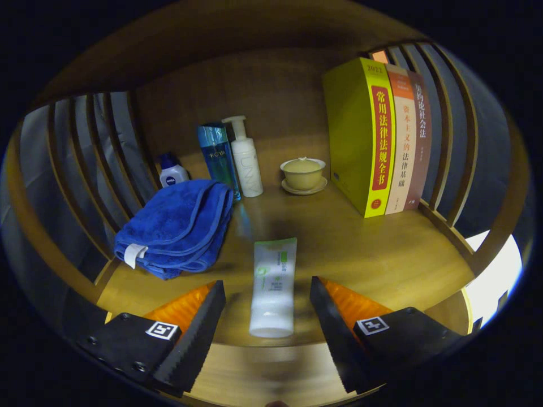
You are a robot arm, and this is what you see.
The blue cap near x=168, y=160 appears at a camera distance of 37 cm.
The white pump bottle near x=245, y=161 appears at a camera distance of 38 cm.
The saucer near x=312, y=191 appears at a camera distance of 36 cm.
